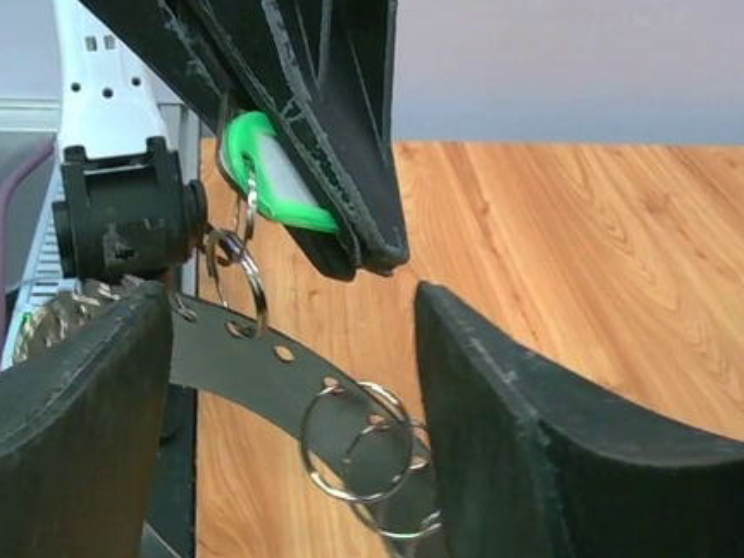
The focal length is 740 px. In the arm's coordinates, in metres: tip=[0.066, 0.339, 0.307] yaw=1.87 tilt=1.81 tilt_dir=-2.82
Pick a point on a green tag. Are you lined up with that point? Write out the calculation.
Green tag: at (254, 154)
Where the gripper would land if it went straight down: (264, 361)
Offset right in the picture ~ -0.005 m
Offset up in the picture ~ 0.007 m
Picture right, in the arm's axes = (cos(yaw), sin(yaw)) = (cos(1.87), sin(1.87)) = (-0.295, 0.956)
Picture up, in the arm's axes = (-sin(yaw), cos(yaw)) = (-0.956, -0.295)
Move = offset right * picture right + offset up * picture up = -0.005 * (-0.295, 0.956) + 0.007 * (-0.956, -0.295) = (-0.005, -0.007) m
New position = tip + move = (0.066, 0.339) + (-0.005, -0.007) = (0.061, 0.332) m
Distance to move = sqrt((-0.005)**2 + (-0.007)**2) = 0.009 m
Lined up (within 0.02 m)? 0.009 < 0.02, so yes
